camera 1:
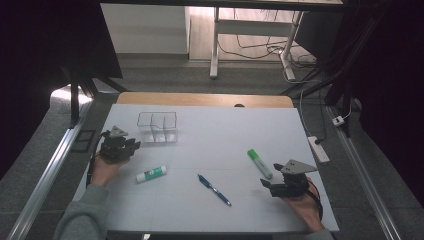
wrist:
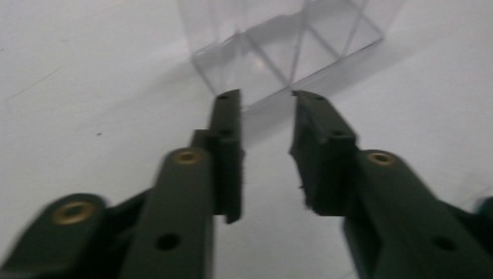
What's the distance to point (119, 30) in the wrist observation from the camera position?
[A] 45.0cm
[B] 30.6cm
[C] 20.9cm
[C]
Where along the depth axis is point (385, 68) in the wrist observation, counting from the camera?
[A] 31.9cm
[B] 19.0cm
[B]
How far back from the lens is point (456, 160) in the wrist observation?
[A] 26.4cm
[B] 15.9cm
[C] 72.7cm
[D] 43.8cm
[B]
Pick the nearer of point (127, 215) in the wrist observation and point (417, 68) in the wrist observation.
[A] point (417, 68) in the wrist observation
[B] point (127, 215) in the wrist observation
[B]
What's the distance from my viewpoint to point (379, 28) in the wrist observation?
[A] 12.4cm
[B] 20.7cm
[B]
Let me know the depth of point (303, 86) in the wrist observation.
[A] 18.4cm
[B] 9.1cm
[A]
